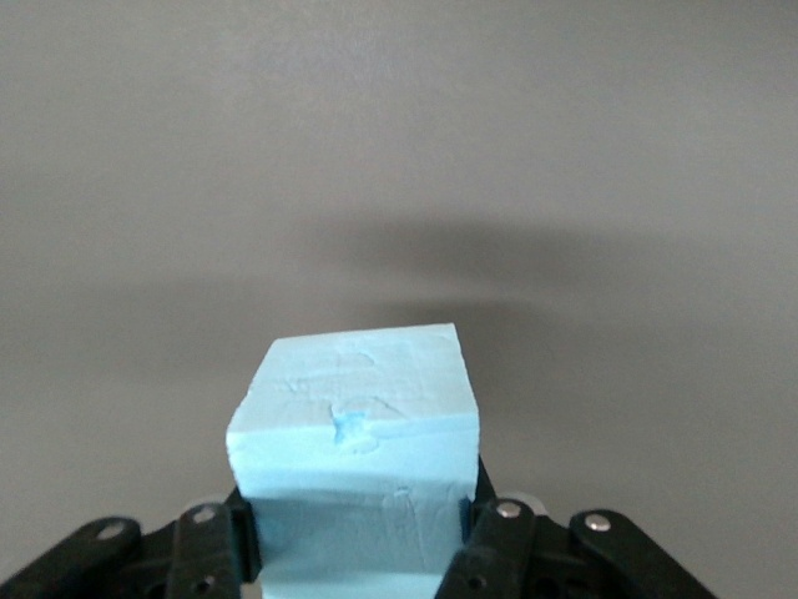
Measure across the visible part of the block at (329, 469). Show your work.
Real size ≈ 5.9 cm
Edge pixels: (234, 477), (477, 457)
Size in pixels = √((477 - 234)² + (477 - 457)²) = 244 px
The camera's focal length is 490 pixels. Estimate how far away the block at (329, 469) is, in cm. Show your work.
Distance = focal length × real size / size in pixels = 490 × 5.9 / 244 = 11.8 cm
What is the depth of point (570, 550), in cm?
10.7
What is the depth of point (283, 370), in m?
0.139
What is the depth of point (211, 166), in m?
0.273
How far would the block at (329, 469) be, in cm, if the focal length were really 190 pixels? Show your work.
Distance = focal length × real size / size in pixels = 190 × 5.9 / 244 = 4.6 cm
